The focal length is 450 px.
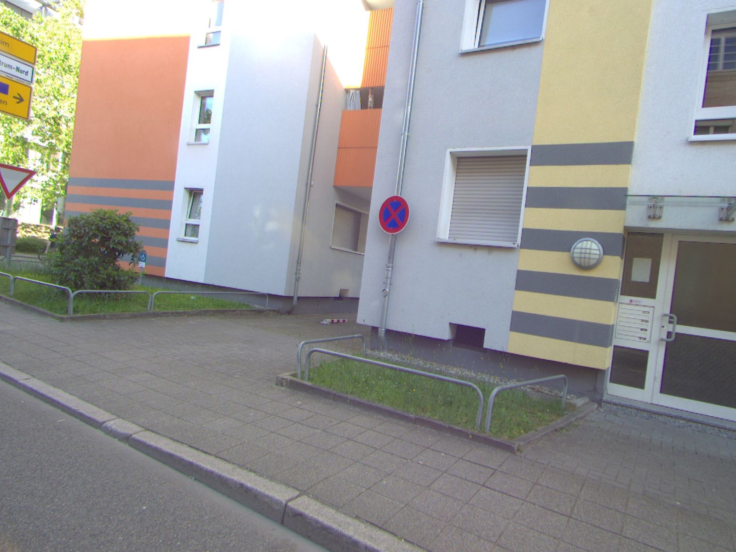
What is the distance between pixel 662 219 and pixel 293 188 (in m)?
8.83

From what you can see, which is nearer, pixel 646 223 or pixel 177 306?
pixel 646 223

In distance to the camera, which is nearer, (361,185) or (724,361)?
(724,361)

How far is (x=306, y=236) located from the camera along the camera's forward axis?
494 inches

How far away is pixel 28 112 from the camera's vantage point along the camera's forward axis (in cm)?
1060

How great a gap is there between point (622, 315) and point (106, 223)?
938cm

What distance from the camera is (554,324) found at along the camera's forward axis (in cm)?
585

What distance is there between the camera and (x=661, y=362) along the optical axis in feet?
18.1

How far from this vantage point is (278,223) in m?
12.2

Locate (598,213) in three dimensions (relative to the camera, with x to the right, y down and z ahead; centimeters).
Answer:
(295, -77, 565)

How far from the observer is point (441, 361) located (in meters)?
6.91

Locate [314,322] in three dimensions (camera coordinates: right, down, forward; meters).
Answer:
(-1.34, 1.14, 11.70)

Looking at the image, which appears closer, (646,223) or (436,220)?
(646,223)

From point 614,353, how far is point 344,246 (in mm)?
10086

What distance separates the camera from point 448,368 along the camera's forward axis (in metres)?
6.75

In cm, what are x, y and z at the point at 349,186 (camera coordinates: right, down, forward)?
(-50, -247, 1313)

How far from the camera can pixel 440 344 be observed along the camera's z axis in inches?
273

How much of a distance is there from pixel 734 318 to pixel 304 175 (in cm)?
982

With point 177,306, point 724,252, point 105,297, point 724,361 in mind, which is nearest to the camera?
point 724,361

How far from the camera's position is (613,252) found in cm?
552

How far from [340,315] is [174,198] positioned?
6050 millimetres

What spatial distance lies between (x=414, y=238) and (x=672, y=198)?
347cm

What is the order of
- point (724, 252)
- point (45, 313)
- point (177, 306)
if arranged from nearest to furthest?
point (724, 252)
point (45, 313)
point (177, 306)
